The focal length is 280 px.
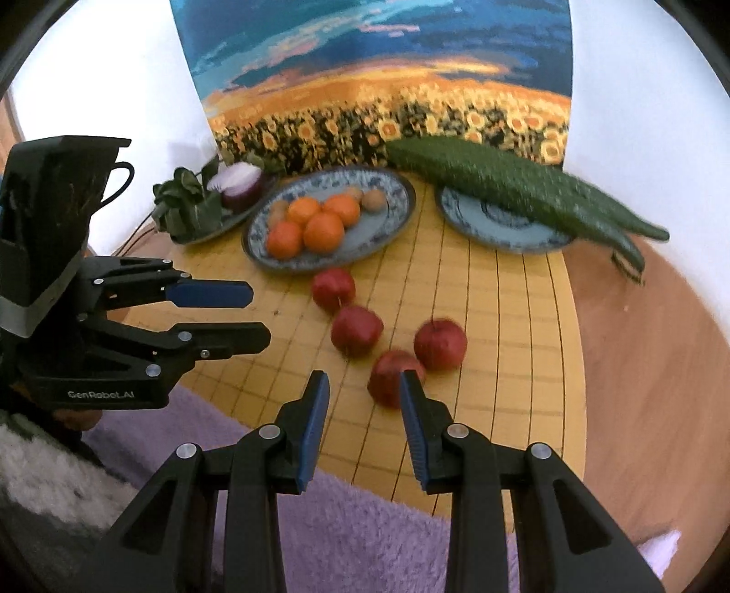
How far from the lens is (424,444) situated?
0.075 meters

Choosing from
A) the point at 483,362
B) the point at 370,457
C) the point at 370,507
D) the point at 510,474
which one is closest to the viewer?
the point at 510,474

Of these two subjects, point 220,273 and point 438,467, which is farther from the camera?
point 220,273

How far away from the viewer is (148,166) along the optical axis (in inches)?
14.11

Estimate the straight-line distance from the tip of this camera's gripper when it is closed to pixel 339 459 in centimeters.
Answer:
5.5

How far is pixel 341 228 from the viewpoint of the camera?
219mm

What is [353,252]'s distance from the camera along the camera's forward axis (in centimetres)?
22.6

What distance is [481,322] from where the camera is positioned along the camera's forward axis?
177 mm

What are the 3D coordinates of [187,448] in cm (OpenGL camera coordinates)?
(-5.3, -4.2, -6.3)

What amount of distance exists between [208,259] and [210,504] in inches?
11.14

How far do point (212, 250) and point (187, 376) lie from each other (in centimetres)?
16.0

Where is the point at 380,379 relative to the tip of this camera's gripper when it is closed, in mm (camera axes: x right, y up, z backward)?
(6, -1, -11)

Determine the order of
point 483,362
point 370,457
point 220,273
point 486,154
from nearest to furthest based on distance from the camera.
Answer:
point 370,457, point 483,362, point 486,154, point 220,273

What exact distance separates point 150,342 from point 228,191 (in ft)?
0.806

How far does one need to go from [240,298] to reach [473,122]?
29.7 cm

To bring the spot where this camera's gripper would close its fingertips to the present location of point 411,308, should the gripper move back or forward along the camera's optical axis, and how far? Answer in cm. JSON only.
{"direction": "forward", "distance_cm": 6.5}

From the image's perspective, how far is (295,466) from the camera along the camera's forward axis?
68mm

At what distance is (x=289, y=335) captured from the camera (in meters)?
0.199

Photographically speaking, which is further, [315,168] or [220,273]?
[315,168]

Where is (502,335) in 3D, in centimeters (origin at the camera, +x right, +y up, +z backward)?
(9.0, -2.0, -16.8)

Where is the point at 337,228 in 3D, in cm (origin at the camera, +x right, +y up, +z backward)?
(-2.2, 6.1, -21.5)

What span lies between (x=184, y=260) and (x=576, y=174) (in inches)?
19.54

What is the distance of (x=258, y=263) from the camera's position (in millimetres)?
225

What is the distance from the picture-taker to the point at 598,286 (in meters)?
0.179

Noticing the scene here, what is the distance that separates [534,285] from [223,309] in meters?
0.260

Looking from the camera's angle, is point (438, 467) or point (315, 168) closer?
point (438, 467)

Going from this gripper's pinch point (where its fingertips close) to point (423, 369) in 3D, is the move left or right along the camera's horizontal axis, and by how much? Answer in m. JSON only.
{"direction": "right", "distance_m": 0.030}
